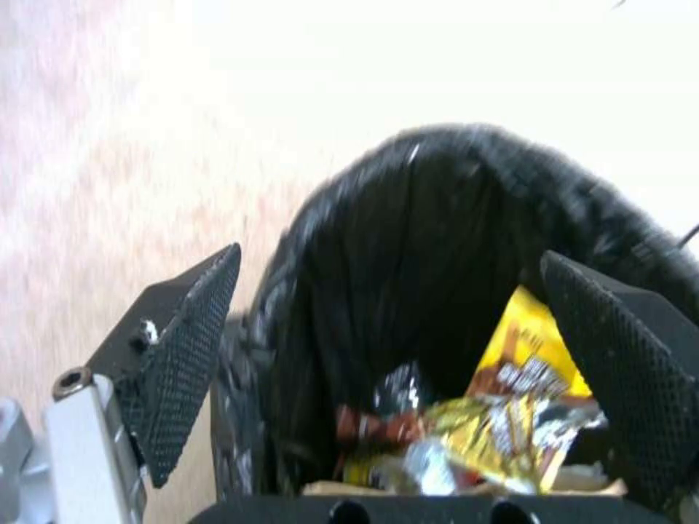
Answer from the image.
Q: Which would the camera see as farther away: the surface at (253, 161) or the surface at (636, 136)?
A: surface at (636, 136)
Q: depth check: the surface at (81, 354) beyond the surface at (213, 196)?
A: no
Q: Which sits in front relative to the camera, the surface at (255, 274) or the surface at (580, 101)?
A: surface at (255, 274)
